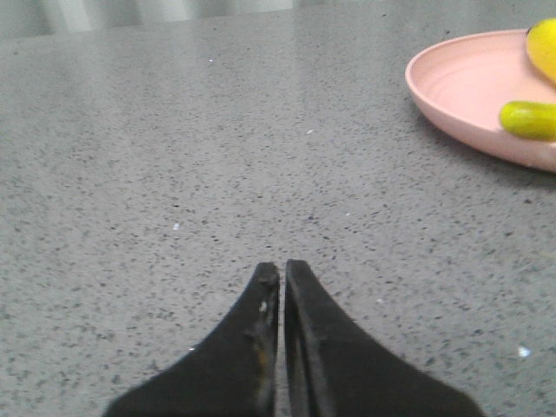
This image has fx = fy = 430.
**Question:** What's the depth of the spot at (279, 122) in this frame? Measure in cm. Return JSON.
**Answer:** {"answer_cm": 30.4}

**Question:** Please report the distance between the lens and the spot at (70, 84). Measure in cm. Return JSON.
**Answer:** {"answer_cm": 41.5}

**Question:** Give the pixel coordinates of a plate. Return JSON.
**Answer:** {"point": [460, 87]}

